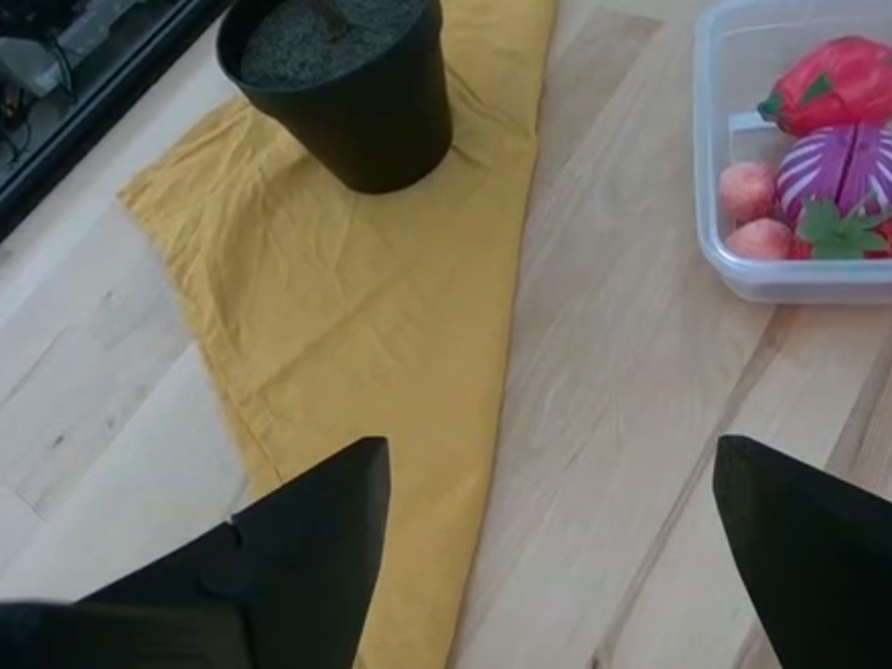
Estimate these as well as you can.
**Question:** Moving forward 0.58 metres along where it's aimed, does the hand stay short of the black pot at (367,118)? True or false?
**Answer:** False

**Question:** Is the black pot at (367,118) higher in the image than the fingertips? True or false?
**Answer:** True.

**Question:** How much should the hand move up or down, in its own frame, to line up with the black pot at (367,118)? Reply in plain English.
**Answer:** The TCP, moving up or down in the tool frame to center on the black pot at (367,118), needs to go 5.6 centimetres up.

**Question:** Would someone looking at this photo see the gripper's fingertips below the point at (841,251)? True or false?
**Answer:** True.

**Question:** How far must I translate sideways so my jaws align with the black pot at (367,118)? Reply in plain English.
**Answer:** The left/right displacement of the black pot at (367,118) relative to the tool tip is 7.7 centimetres left.

